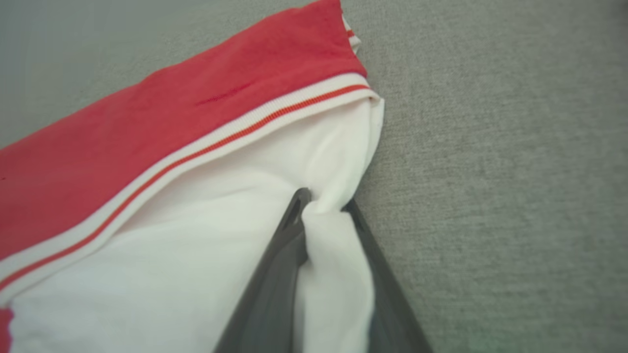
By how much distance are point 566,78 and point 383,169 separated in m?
0.089

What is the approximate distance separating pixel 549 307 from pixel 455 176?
1.83 inches

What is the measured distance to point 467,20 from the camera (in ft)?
0.420

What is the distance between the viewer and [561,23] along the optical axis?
112 millimetres

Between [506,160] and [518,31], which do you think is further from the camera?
[518,31]

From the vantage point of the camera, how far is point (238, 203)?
0.099 meters

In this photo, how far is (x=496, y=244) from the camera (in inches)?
2.95

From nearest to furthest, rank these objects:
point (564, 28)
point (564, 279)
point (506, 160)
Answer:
point (564, 279)
point (506, 160)
point (564, 28)

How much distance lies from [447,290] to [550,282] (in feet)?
0.096

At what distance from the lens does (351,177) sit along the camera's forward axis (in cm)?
8.9

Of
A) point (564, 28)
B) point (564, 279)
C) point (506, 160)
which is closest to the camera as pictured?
point (564, 279)

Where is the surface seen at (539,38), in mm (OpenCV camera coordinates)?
(110, -66, 111)

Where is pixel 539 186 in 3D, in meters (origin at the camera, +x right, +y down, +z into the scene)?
(0.078, 0.004, 0.080)

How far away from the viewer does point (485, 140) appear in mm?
92

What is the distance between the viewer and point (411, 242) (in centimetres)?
8.1

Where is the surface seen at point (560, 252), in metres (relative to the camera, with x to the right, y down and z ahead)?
(0.076, 0.024, 0.070)

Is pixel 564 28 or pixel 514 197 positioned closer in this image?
pixel 514 197

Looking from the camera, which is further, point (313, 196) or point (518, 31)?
point (518, 31)

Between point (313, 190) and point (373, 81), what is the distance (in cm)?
6.7

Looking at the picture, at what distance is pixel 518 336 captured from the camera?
0.063 m

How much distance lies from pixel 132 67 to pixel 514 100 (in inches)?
10.52

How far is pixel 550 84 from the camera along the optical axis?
0.319 ft
